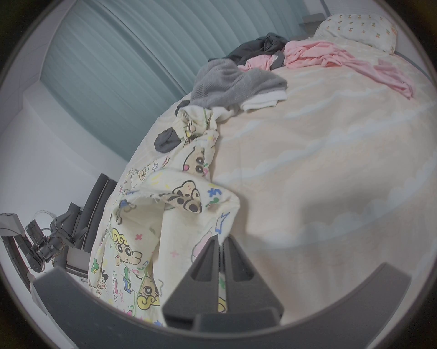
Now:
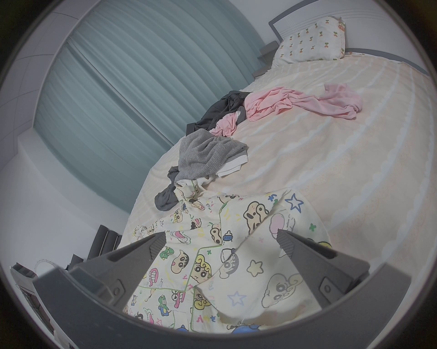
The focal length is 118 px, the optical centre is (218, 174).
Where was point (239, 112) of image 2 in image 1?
[276, 57]
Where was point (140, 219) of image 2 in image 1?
[136, 164]
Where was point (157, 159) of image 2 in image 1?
[166, 109]
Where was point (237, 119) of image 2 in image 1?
[273, 63]
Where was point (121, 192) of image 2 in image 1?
[125, 141]
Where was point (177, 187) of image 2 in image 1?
[185, 111]
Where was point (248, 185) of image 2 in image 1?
[291, 120]
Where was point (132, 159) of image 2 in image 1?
[141, 106]
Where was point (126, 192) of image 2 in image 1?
[131, 141]
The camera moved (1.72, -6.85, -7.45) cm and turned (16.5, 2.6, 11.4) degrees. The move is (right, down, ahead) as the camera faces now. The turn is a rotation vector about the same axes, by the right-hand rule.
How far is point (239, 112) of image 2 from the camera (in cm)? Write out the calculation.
Same point in image 1: (276, 57)
Lens distortion: too large to triangulate
Depth ≈ 43.0 cm
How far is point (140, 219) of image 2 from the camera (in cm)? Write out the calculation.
Same point in image 1: (136, 164)
Lens distortion: too large to triangulate
Depth ≈ 51.4 cm
